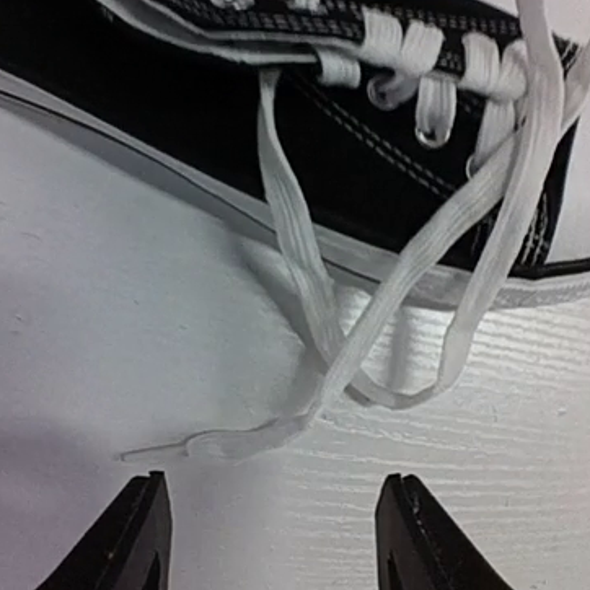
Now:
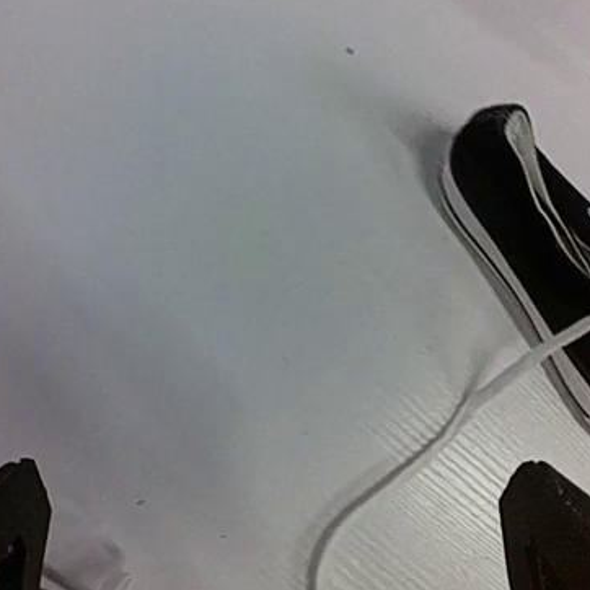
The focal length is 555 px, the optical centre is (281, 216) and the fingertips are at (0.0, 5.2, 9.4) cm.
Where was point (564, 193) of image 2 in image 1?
out of view
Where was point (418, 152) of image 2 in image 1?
out of view
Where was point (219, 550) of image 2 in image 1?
out of view
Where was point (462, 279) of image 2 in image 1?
[22, 158]
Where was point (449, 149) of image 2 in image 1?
out of view
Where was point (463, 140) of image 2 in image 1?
out of view
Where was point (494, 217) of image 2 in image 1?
[13, 40]
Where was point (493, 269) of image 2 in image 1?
[56, 117]
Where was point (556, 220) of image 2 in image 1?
out of view
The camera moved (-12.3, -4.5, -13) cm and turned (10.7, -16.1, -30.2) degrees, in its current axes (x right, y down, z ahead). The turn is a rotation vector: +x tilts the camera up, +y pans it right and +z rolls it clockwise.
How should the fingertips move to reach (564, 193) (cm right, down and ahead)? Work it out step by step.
Match in image 1: out of view, so can't triangulate
Estimated depth ≈ 27.7 cm
Right of the camera ≈ 15.5 cm
Down from the camera ≈ -1.3 cm
Offset = (right, down, depth) − fingertips = (15.5, -1.3, 27.7) − (0.0, 5.2, 9.4) = (15.5, -6.5, 18.3) cm
Between the fingers? no
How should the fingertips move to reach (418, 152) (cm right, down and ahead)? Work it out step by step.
Match in image 1: out of view, so can't triangulate
Estimated depth ≈ 32.4 cm
Right of the camera ≈ 8.2 cm
Down from the camera ≈ -3.8 cm
Offset = (right, down, depth) − fingertips = (8.2, -3.8, 32.4) − (0.0, 5.2, 9.4) = (8.2, -9.0, 23.0) cm
Between the fingers? no
